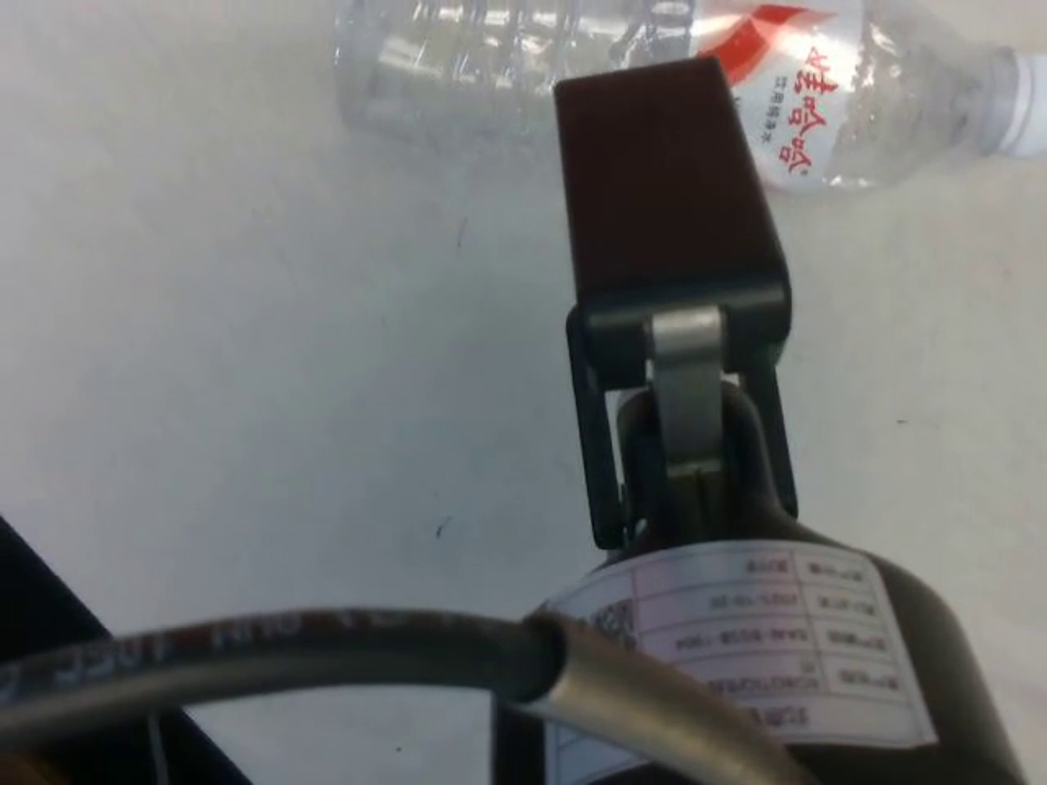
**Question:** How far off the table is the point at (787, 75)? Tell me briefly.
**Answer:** It's 56 mm up.

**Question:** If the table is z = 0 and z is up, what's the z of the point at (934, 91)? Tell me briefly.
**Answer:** It's 48 mm up.

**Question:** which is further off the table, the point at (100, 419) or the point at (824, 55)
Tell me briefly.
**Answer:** The point at (824, 55) is higher.

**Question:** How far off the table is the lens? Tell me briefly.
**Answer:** It's 347 mm up.

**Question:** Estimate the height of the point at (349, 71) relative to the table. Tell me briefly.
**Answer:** Its height is 61 mm.

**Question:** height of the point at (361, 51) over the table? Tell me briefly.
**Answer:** It's 60 mm up.

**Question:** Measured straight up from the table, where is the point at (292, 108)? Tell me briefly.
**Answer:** Its height is 0 mm.

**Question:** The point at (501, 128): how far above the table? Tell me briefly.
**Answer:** It's 58 mm up.

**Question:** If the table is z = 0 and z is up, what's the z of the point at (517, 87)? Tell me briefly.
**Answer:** Its height is 59 mm.

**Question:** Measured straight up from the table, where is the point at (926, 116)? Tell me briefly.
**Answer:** Its height is 51 mm.

